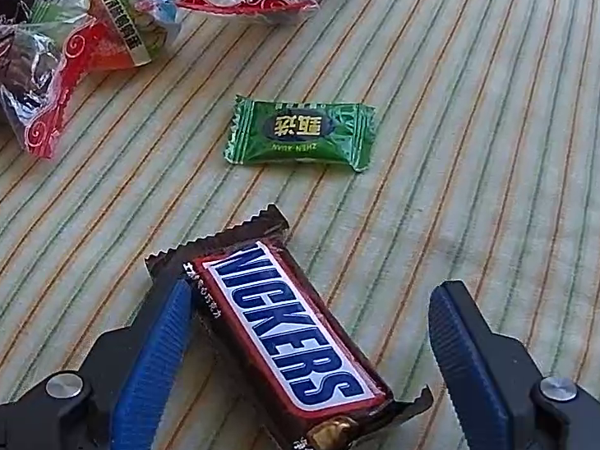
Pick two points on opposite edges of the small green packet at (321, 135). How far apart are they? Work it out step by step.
Physical size: about 4.8 cm
Edges: (229, 129), (373, 139)
Size in the image = sqrt((373 - 229)^2 + (139 - 129)^2) = 144 px
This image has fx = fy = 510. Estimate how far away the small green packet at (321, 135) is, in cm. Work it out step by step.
Distance = focal length * physical size / size in the image = 510 * 4.8 / 144 = 17.0 cm
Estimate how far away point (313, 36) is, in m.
0.195
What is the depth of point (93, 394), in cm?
7.2
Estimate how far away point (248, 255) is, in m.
0.126
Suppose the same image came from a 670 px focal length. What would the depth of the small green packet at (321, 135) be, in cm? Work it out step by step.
Distance = focal length * physical size / size in the image = 670 * 4.8 / 144 = 22.3 cm
